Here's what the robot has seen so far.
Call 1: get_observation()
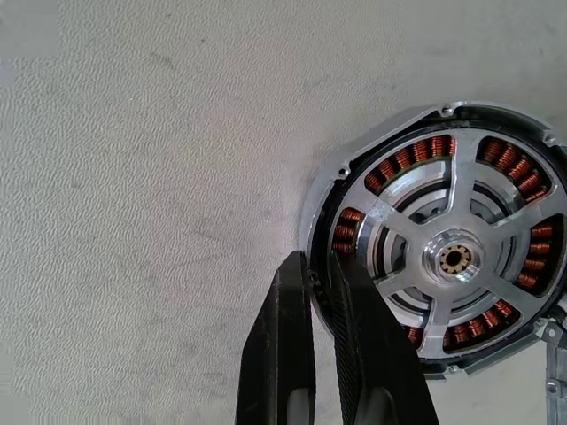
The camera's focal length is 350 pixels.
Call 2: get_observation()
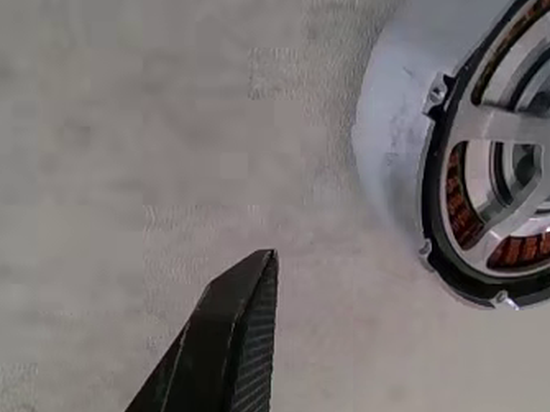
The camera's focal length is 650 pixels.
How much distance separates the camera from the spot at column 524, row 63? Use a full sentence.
From where the picture was taken, the spot at column 524, row 63 is about 0.138 meters away.
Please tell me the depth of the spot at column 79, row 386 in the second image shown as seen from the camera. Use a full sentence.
The spot at column 79, row 386 in the second image shown sits 0.157 meters from the camera.
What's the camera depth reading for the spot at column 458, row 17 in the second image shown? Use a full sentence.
Along the camera's viewing axis, the spot at column 458, row 17 in the second image shown is 0.126 meters out.
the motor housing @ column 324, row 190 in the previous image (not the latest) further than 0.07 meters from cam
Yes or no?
Yes.
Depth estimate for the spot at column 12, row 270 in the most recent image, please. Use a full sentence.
The spot at column 12, row 270 in the most recent image sits 0.137 meters from the camera.
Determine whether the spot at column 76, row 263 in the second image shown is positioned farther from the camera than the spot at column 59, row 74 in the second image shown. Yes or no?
Yes.
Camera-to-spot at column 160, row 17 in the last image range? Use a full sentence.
The spot at column 160, row 17 in the last image is at a depth of 0.123 meters.
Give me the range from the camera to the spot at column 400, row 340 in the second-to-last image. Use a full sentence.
The camera's distance to the spot at column 400, row 340 in the second-to-last image comes out to 0.066 meters.
